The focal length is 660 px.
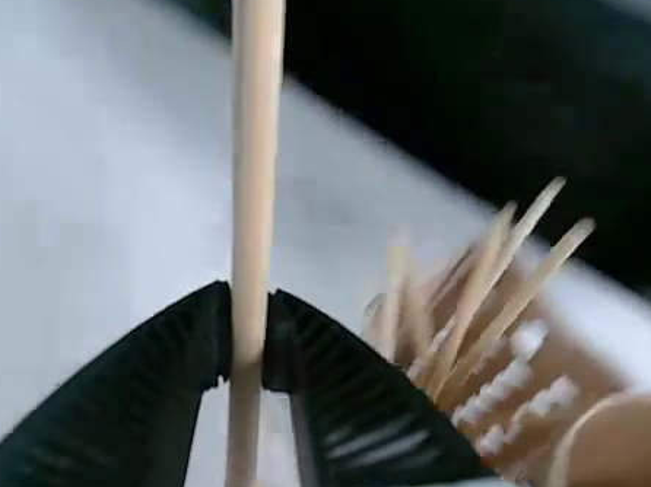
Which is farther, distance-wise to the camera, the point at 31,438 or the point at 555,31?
the point at 555,31

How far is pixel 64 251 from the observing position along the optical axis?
0.393 meters

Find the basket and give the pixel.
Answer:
[540,376]

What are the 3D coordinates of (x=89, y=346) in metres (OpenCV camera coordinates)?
(-0.133, 0.058, 0.368)

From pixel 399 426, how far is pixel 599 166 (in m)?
0.461

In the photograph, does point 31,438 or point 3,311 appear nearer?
point 31,438

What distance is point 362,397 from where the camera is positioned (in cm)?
10.6

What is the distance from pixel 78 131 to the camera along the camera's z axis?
43.7 centimetres

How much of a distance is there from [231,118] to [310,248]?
0.383ft

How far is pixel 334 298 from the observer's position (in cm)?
41.0

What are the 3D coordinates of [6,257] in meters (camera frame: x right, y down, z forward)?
(-0.191, 0.008, 0.385)

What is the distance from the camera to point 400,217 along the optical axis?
448mm

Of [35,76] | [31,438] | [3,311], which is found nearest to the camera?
[31,438]

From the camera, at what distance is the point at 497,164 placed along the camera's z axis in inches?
21.89

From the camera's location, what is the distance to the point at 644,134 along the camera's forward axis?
1.517 feet

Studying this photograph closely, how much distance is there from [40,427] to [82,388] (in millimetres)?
11

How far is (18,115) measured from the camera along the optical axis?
1.426ft

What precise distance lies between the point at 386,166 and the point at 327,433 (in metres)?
0.382
